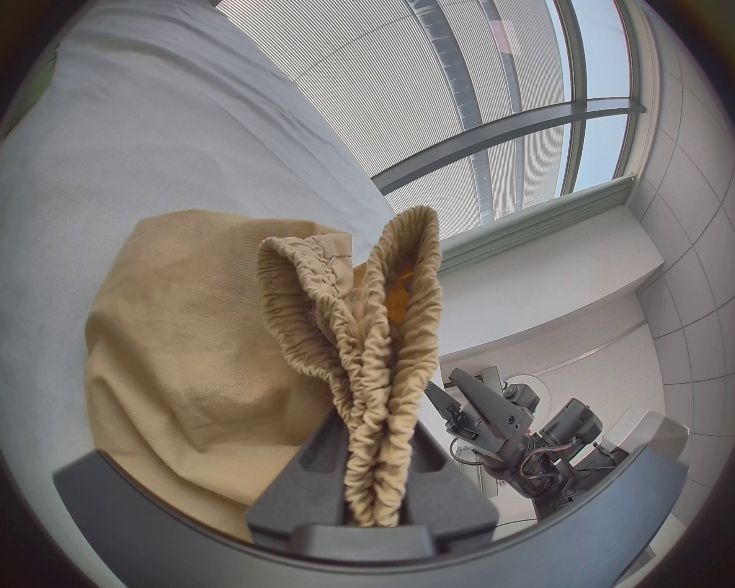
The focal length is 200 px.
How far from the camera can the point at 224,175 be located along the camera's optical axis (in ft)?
0.65

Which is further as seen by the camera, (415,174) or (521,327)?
(521,327)

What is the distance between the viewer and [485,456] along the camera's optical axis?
6.01 inches

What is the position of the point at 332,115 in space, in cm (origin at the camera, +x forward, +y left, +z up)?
(81.2, 18.0, 93.9)

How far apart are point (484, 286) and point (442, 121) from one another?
1417 mm

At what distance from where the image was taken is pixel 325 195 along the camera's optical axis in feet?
1.45

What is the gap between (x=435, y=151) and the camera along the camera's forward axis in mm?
1021

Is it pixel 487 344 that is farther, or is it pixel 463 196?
pixel 487 344

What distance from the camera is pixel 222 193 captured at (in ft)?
0.64

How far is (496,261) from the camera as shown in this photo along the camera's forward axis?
1.71 m

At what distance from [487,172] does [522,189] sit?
0.42 metres

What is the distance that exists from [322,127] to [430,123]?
68.6 centimetres

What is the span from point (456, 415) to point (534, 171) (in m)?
1.79

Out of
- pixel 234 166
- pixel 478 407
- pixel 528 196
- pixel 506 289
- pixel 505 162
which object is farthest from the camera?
pixel 506 289

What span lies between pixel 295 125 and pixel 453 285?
1.82 metres

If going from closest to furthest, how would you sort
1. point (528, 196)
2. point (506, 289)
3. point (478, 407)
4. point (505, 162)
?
point (478, 407) → point (505, 162) → point (528, 196) → point (506, 289)

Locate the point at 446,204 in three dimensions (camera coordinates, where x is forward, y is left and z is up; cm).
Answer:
(133.2, -58.8, 66.7)

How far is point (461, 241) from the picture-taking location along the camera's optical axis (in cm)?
154.0

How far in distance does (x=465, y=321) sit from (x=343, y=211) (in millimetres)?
1629

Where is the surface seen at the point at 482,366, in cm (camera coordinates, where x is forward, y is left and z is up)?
(200.8, -132.8, -82.6)

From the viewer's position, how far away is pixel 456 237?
1565 millimetres

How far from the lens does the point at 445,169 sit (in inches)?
42.81

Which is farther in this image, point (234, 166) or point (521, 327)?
point (521, 327)
